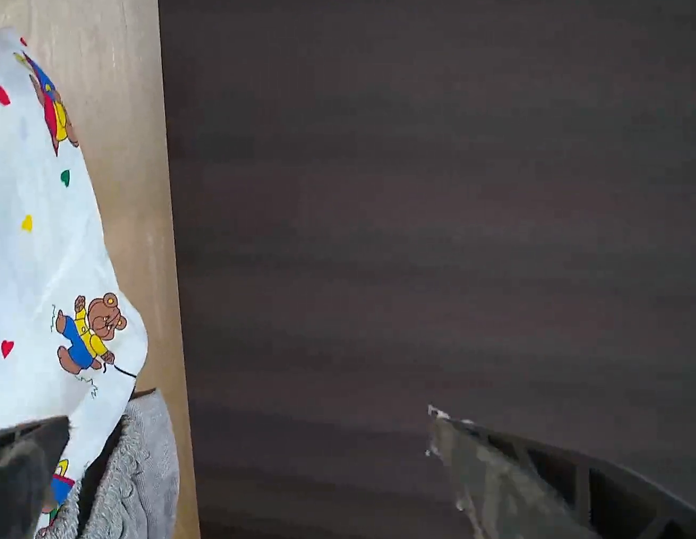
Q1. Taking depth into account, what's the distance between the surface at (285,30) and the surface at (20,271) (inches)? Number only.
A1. 29.3

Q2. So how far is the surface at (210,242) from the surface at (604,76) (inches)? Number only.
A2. 29.0

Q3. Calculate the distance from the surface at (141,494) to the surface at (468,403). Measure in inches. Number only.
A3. 32.4

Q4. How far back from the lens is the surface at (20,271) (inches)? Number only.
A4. 8.4

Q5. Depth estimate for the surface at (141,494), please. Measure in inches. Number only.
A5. 14.2

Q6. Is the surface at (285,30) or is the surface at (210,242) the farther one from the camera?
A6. surface at (210,242)

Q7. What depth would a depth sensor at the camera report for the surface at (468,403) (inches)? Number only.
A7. 42.3

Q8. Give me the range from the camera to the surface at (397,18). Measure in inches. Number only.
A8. 32.2

